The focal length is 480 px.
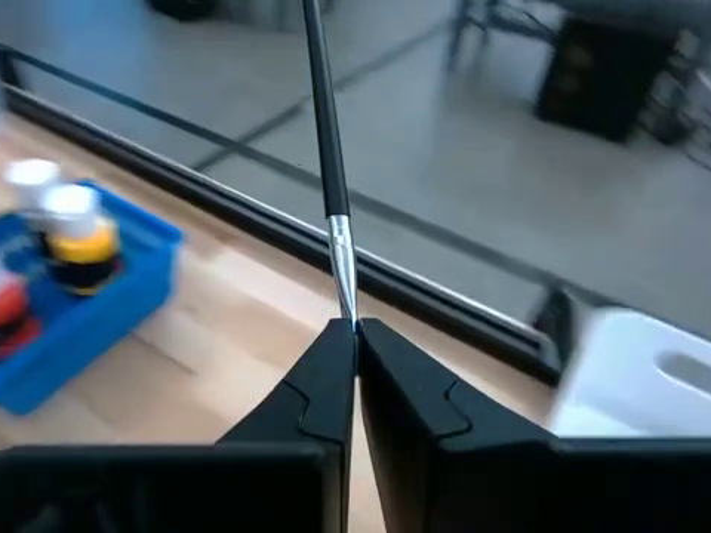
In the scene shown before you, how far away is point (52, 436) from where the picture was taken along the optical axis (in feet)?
0.89

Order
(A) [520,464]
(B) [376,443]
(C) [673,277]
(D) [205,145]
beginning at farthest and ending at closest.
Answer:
1. (D) [205,145]
2. (C) [673,277]
3. (B) [376,443]
4. (A) [520,464]

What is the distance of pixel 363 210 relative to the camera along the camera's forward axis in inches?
73.94

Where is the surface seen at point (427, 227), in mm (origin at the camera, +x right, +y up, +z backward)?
(265, 148, -1840)

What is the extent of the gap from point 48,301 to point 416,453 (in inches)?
13.78

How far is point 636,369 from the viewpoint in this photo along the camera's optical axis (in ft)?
0.93

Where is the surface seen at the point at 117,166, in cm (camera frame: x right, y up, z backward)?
(-23.8, 10.0, -46.6)

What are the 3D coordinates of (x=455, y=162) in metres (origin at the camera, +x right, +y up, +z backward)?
(0.438, 0.464, -2.180)

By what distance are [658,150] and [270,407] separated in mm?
2784

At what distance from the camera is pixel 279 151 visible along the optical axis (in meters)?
2.11

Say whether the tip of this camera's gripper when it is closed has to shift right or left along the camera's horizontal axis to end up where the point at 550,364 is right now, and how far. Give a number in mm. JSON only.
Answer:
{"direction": "right", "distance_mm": 121}

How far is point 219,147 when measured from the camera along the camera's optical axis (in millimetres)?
2096

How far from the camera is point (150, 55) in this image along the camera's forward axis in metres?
2.73

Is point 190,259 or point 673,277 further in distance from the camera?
point 673,277

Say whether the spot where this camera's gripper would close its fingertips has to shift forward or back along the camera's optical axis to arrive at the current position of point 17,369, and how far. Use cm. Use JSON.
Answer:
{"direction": "forward", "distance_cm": 13.1}

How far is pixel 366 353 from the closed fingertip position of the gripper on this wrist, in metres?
0.02

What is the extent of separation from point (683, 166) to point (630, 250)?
2.562ft

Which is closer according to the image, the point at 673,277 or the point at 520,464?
the point at 520,464

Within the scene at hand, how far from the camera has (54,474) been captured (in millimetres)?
34

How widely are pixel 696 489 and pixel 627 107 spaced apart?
2.65 meters

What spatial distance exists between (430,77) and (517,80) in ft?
1.65

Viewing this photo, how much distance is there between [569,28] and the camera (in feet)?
7.28

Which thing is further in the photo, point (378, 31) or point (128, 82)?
point (378, 31)

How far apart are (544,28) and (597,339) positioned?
9.199 feet

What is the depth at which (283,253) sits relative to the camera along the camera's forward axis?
398 millimetres

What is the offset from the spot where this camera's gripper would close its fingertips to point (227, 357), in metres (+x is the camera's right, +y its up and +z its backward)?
(-0.089, -0.044, -0.211)

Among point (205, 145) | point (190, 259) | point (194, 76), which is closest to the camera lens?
point (190, 259)
